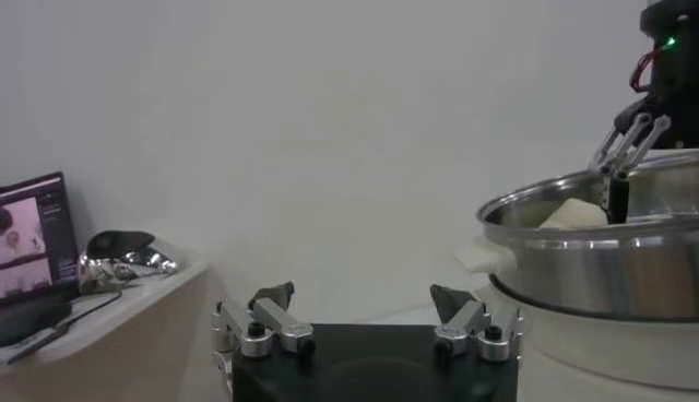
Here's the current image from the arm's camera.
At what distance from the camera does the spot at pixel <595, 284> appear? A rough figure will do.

approx. 11 inches

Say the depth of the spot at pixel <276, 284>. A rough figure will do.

approx. 29 inches

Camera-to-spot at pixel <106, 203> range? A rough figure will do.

approx. 30 inches

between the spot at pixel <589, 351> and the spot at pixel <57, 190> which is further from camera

the spot at pixel <57, 190>

